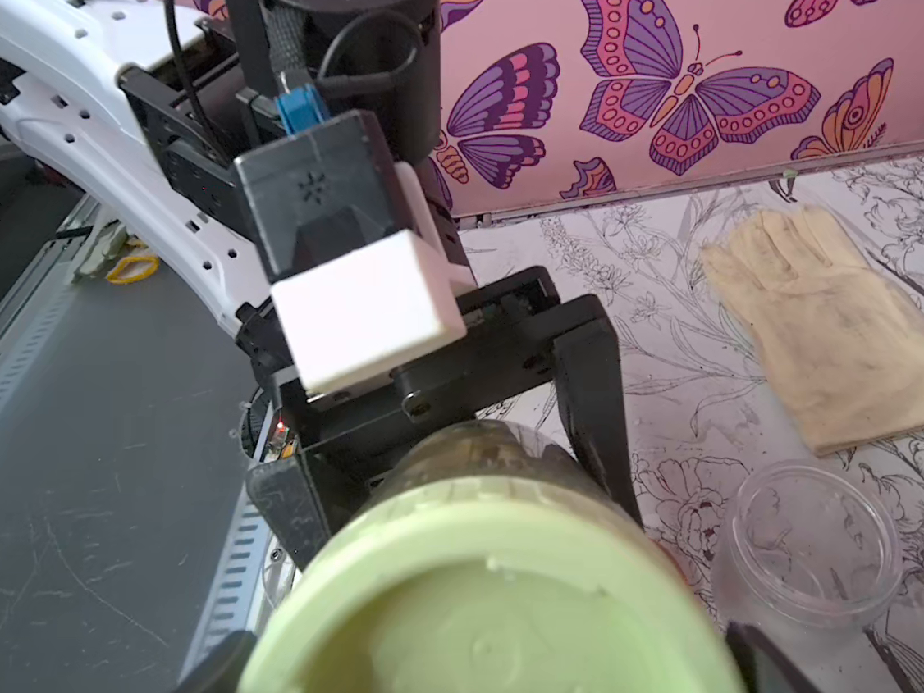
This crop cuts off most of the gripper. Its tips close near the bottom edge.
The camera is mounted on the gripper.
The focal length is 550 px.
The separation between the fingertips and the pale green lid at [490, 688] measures 2.0 cm.
